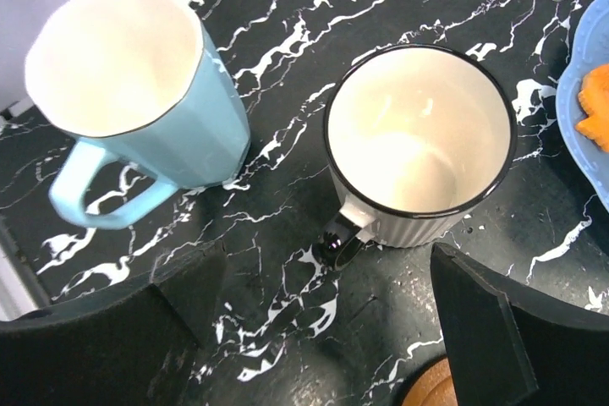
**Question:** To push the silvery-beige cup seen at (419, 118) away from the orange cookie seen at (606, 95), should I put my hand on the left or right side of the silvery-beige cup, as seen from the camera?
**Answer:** right

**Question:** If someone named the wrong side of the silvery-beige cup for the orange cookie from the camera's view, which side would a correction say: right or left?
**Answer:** right

